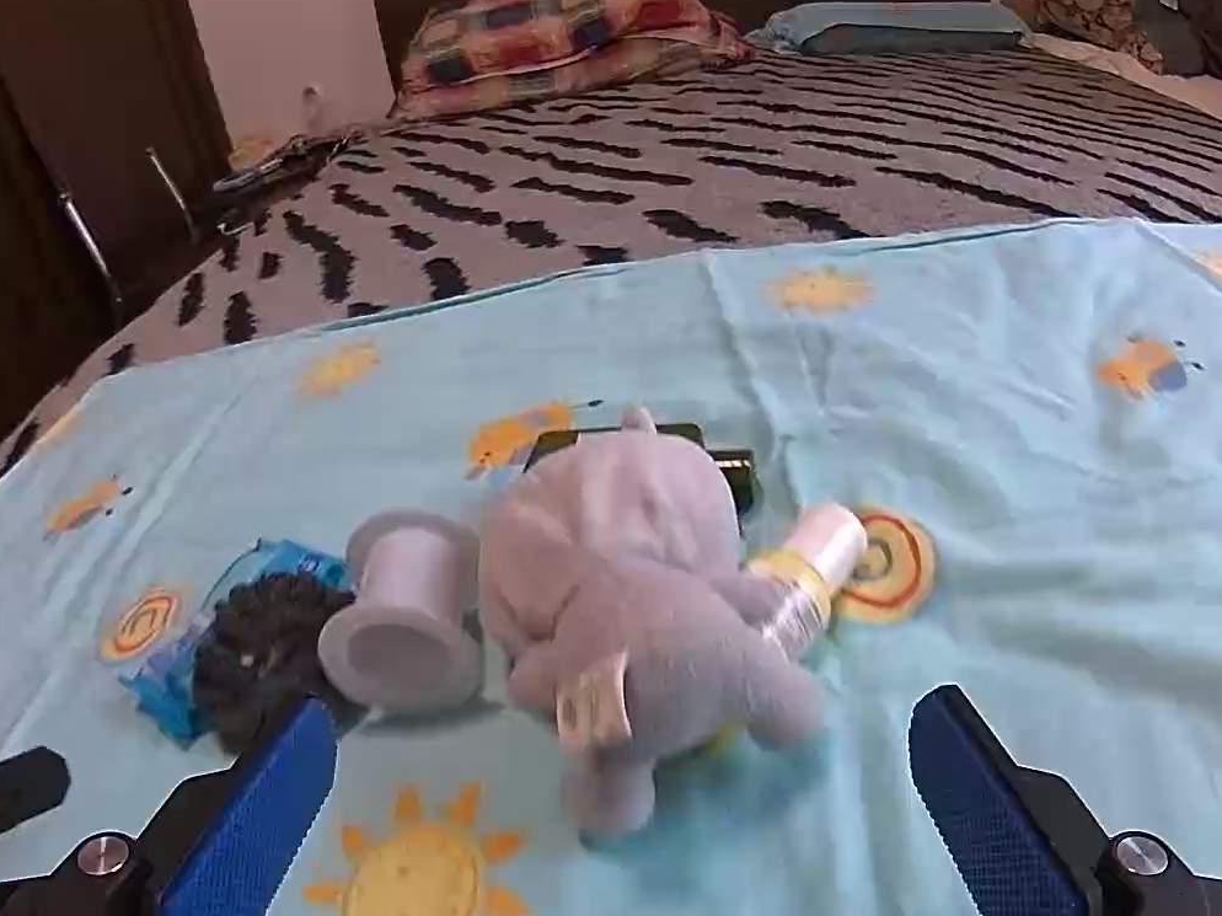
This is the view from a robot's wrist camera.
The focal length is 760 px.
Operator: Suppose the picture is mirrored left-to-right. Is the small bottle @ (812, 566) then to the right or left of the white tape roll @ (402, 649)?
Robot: left
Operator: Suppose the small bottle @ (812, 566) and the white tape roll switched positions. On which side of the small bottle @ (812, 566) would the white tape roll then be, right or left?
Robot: right
